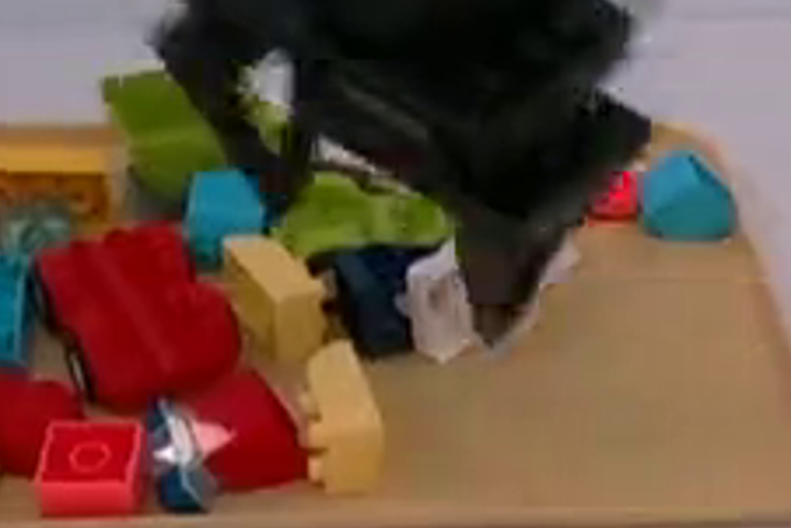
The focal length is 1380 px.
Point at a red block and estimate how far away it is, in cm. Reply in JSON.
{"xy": [96, 456], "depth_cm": 47.1}
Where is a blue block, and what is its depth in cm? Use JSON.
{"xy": [687, 204], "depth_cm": 61.6}
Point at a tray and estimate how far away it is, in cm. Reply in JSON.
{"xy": [656, 403], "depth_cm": 53.8}
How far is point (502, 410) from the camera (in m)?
0.53
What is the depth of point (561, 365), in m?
0.55
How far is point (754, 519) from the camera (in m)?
0.49
